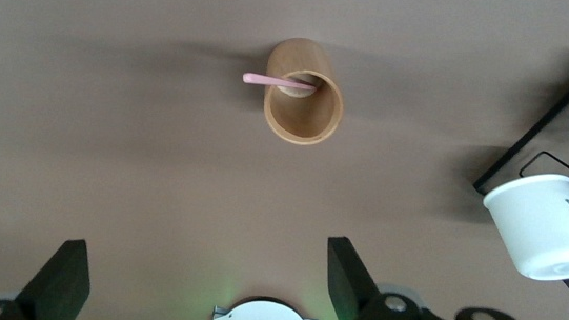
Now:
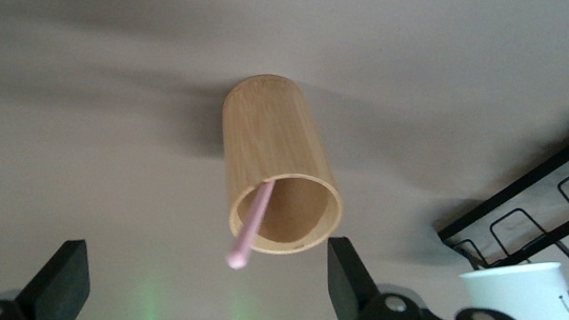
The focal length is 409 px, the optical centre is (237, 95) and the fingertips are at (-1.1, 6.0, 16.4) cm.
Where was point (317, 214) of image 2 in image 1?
[330, 116]
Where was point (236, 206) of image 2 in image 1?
[268, 105]
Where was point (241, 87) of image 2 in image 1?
[277, 47]
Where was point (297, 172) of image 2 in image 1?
[304, 70]
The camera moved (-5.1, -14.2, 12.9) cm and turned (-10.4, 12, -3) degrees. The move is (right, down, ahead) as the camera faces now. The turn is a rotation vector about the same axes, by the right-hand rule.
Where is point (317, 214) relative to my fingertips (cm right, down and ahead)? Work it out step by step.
Same point in image 1: (330, 116)
Lens distortion: small
With the camera's turn undone = (330, 116) rotated by (10.4, -12, 3) degrees = (244, 44)
Shift in y = 44 − 214 = -170 px
Pixels from centre = 44 − 95 = -51 px
Depth = (focal length × move down − pixels from centre × move ahead) ÷ shift = (409 × (-14.2) − (-51) × 12.9) ÷ (-170) = (-5807.8 − (-657.9)) ÷ (-170) = -5149.9 ÷ (-170) = 30.3 cm
Right of the camera = (x − centre x) × depth ÷ focal length = (317 − 237) × 30.3 ÷ 409 = 5.9 cm
Down from the camera = (y − centre y) × depth ÷ focal length = (214 − 95) × 30.3 ÷ 409 = 8.8 cm
From the fingertips = (right, down, depth) − fingertips = (5.9, 8.8, 30.3) − (-1.1, 6.0, 16.4) = (7.0, 2.8, 13.9) cm
Between the fingers? no
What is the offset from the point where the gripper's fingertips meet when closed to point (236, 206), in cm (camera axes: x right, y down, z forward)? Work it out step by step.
Same point in image 1: (268, 105)
Lens distortion: small
With the camera's turn undone = (268, 105) rotated by (10.4, -12, 3) degrees = (183, 29)
Shift in y = 29 − 206 = -177 px
Pixels from centre = 29 − 95 = -66 px
Depth = (focal length × move down − pixels from centre × move ahead) ÷ shift = (409 × (-14.2) − (-66) × 12.9) ÷ (-177) = (-5807.8 − (-851.4)) ÷ (-177) = -4956.4 ÷ (-177) = 28.0 cm
Right of the camera = (x − centre x) × depth ÷ focal length = (236 − 237) × 28.0 ÷ 409 = -0.1 cm
Down from the camera = (y − centre y) × depth ÷ focal length = (206 − 95) × 28.0 ÷ 409 = 7.6 cm
From the fingertips = (right, down, depth) − fingertips = (-0.1, 7.6, 28.0) − (-1.1, 6.0, 16.4) = (1.0, 1.6, 11.6) cm
Between the fingers? no
